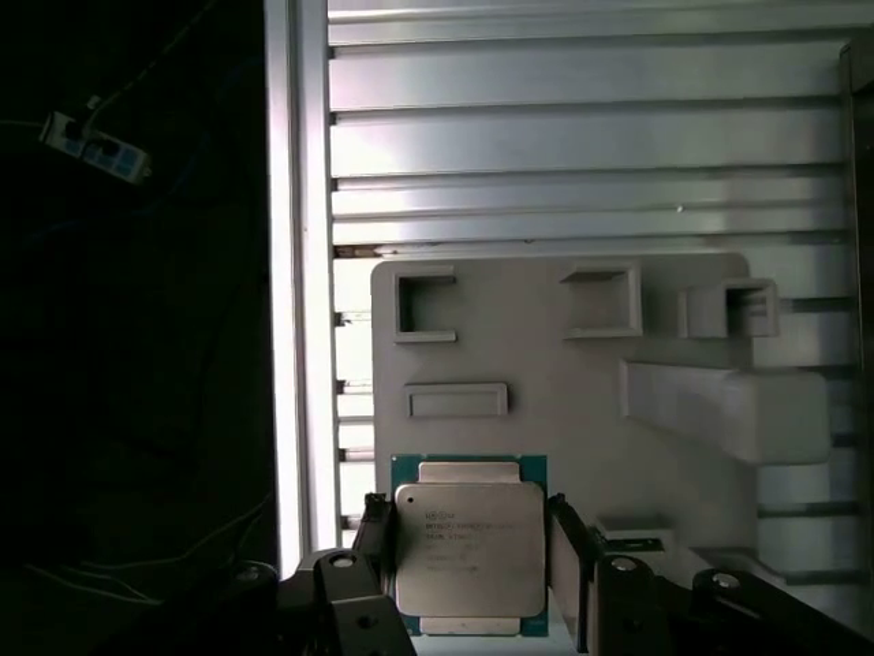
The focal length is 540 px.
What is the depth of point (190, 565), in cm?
114.8
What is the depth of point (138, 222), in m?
1.149
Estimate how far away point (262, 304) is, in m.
1.147
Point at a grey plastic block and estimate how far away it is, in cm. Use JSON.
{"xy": [739, 306], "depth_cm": 28.9}
